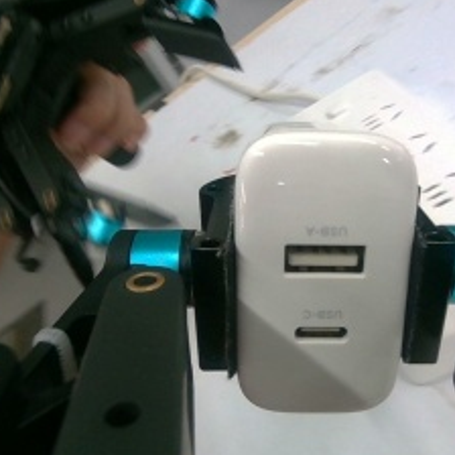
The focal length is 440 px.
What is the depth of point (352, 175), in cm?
8.5
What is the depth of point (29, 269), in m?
2.049
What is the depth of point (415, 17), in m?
0.409
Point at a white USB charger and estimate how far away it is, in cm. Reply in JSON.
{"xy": [321, 193], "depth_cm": 8.6}
